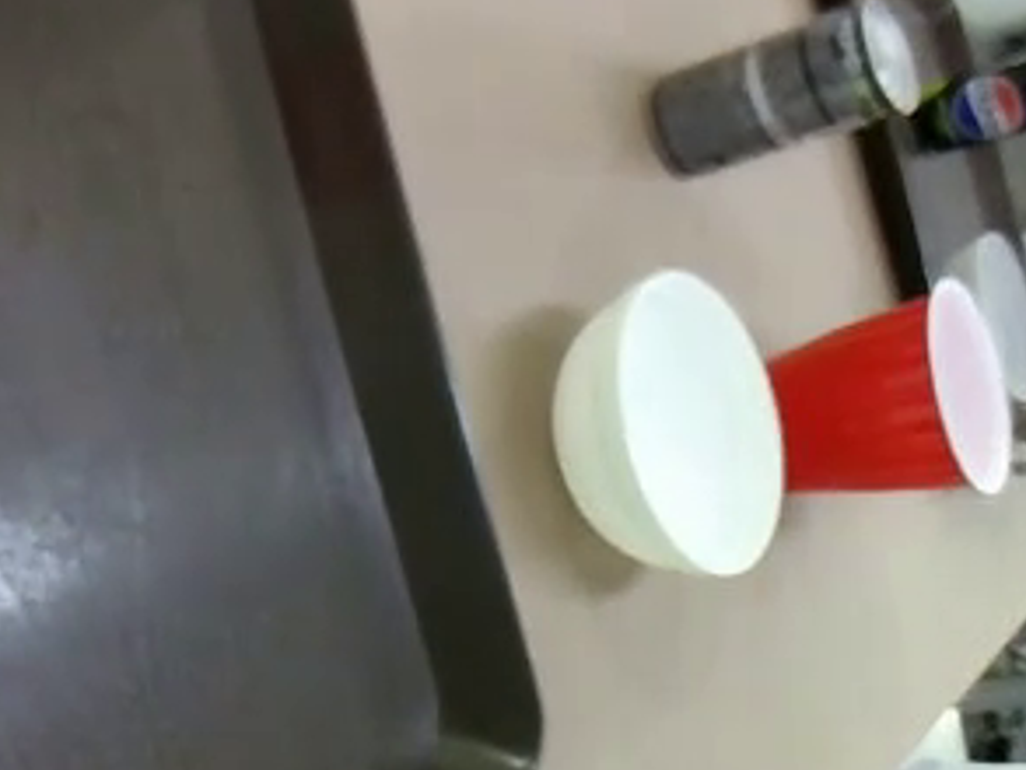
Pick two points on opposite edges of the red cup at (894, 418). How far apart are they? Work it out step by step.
Actual span ≈ 7.5 cm
Opposite edges: (878, 316), (906, 489)
Apparent span = sqrt((906 - 878)^2 + (489 - 316)^2) = 175 px
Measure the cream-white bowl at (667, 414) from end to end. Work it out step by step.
Actual span ≈ 10.5 cm
Opposite edges: (668, 274), (668, 568)
Apparent span = 568 - 274 = 294 px
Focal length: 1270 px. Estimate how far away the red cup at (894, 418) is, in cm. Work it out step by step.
Depth = focal length * actual span / apparent span = 1270 * 7.5 / 175 = 54.4 cm
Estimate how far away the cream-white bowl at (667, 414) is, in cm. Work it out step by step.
Depth = focal length * actual span / apparent span = 1270 * 10.5 / 294 = 45.4 cm
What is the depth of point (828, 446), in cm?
54.0
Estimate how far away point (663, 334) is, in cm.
44.5
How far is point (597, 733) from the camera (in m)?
0.472
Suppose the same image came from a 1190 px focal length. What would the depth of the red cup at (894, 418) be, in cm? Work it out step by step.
Depth = focal length * actual span / apparent span = 1190 * 7.5 / 175 = 51.0 cm
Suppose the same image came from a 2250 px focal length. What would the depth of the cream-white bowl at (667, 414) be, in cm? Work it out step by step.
Depth = focal length * actual span / apparent span = 2250 * 10.5 / 294 = 80.4 cm
